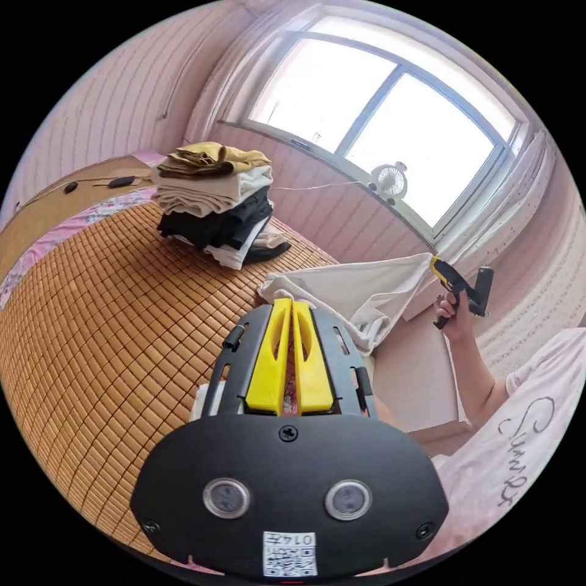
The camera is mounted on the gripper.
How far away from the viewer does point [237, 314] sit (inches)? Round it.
approx. 18 inches
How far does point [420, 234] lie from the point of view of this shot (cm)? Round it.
approx. 106 centimetres
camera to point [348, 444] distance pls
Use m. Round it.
approx. 0.04 metres
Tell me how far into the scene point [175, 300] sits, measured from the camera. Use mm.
approx. 400 millimetres
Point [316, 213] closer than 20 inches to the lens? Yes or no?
no
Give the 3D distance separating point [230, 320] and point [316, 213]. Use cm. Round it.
approx. 120 centimetres
